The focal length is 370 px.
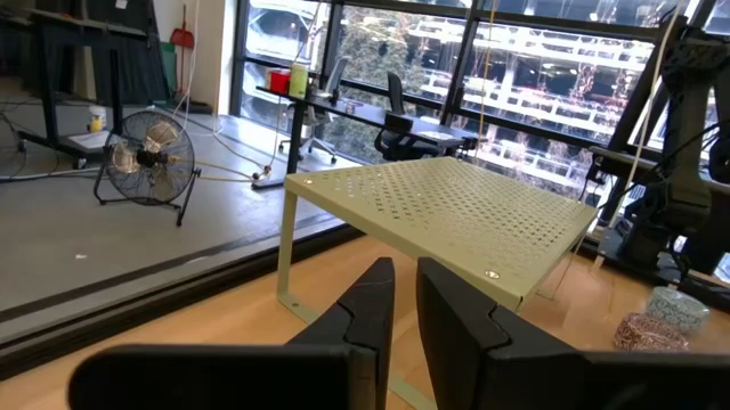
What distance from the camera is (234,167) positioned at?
10.670 feet

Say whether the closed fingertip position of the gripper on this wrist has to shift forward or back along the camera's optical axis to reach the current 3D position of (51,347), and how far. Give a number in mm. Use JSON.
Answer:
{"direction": "forward", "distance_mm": 152}

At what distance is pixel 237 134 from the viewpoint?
4.275 m

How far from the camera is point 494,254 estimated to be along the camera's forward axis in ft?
0.860

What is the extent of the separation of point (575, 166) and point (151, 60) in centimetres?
470.5

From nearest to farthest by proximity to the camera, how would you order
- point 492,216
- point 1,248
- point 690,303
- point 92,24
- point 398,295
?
point 492,216 → point 398,295 → point 690,303 → point 1,248 → point 92,24

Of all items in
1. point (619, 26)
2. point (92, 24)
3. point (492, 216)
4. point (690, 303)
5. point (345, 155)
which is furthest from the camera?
point (345, 155)

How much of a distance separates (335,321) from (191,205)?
2.634 meters

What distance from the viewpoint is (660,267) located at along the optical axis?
63.9 centimetres

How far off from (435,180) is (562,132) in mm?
3096

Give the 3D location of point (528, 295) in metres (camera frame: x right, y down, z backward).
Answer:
(0.097, 0.053, -0.223)

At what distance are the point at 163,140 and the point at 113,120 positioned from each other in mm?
1182

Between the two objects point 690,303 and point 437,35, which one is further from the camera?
point 437,35

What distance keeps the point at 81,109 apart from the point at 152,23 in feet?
4.384

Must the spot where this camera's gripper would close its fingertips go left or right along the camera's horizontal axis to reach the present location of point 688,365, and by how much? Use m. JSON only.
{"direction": "right", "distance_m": 0.020}

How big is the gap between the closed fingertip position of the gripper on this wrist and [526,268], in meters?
0.173

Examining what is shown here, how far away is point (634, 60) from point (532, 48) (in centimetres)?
74.0

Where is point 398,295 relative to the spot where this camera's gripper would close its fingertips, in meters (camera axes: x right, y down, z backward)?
(0.025, 0.083, -0.323)

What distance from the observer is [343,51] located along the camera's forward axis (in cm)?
401.4

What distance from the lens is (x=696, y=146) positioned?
59.7 cm

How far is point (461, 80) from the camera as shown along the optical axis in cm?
341.3

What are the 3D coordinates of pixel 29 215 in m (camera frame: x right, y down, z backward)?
(-1.774, 0.037, -1.909)

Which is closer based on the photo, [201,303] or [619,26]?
[201,303]

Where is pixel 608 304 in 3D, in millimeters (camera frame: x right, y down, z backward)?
(341, 137, -520)

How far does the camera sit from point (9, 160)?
7.926ft

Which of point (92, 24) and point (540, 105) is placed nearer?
point (92, 24)

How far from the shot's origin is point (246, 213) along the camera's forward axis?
2.504 metres
